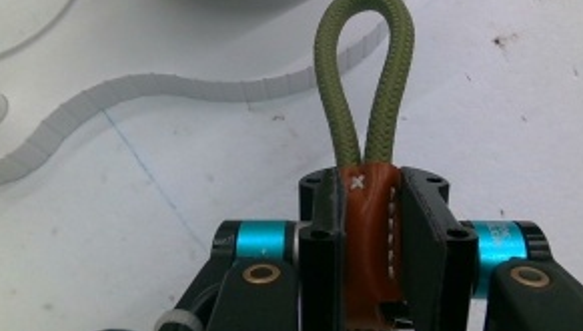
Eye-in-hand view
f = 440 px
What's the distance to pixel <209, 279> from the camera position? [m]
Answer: 0.078
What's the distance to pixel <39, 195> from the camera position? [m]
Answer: 0.200
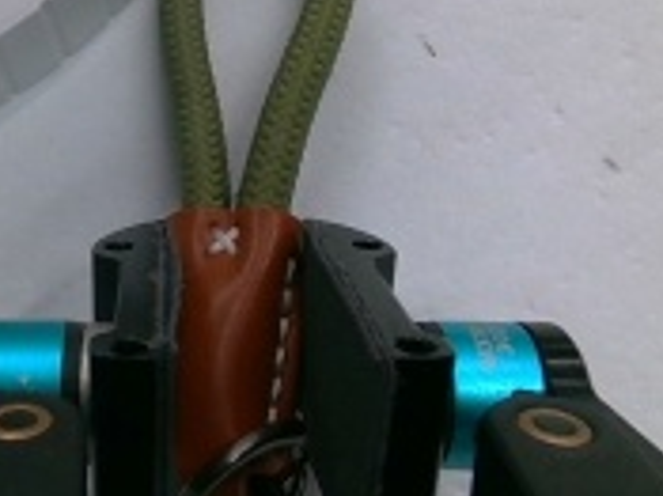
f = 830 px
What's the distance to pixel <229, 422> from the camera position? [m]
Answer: 0.088
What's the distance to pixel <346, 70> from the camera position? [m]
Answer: 0.134
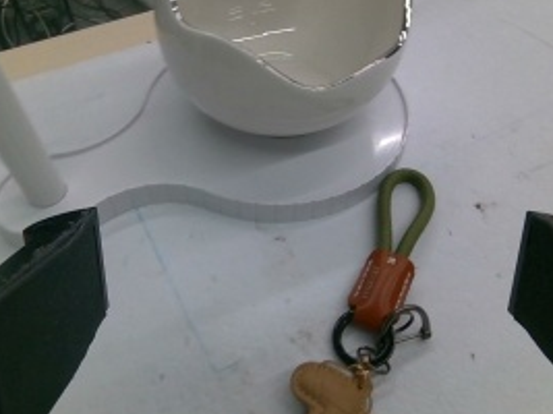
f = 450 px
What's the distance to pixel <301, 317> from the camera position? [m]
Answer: 0.214
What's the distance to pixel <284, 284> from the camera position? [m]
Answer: 0.225
